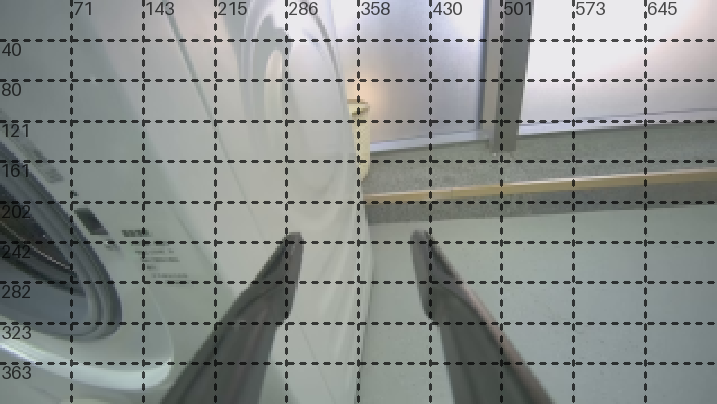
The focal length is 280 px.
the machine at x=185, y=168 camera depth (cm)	15.4
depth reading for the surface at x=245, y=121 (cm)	20.9
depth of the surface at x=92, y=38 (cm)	11.2
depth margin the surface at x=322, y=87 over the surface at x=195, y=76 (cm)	23.0
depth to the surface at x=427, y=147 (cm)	111.0
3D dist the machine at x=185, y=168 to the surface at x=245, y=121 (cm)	7.0
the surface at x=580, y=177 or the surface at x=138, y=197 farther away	surface at x=580, y=177
